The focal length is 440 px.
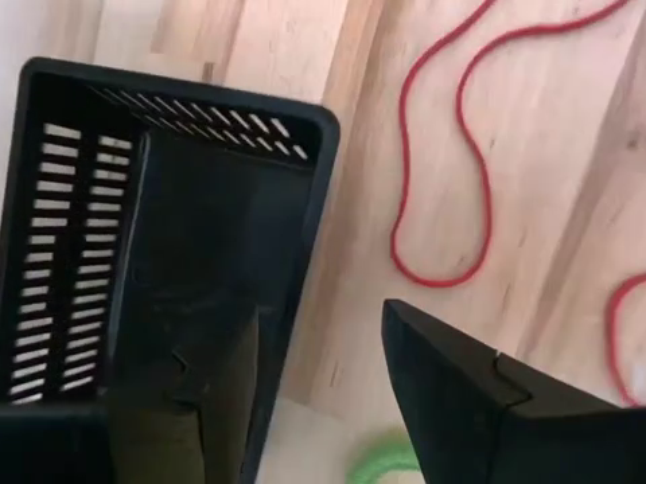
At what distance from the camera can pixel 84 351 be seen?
184 mm

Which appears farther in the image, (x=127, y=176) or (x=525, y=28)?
(x=127, y=176)

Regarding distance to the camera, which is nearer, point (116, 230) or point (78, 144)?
point (78, 144)

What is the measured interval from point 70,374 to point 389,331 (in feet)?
0.51

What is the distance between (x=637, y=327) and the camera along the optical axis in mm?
147

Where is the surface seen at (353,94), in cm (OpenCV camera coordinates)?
(1.1, -5.5, 16.5)

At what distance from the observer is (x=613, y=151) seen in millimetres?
146

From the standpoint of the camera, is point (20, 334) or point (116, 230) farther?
point (116, 230)

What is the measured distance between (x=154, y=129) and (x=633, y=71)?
0.17m

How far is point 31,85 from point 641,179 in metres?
0.20

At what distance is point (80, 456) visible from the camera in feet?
0.11

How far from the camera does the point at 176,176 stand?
0.18 meters

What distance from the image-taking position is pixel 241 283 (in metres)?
0.18

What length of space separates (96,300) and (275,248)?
86mm

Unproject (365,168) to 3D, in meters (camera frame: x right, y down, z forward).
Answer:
(0.015, -0.027, 0.165)

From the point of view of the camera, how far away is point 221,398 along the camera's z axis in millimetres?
68

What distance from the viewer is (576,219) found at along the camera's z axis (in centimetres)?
15.0

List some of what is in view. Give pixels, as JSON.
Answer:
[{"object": "black mesh tray", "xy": [80, 256]}, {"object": "red band", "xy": [440, 175]}]
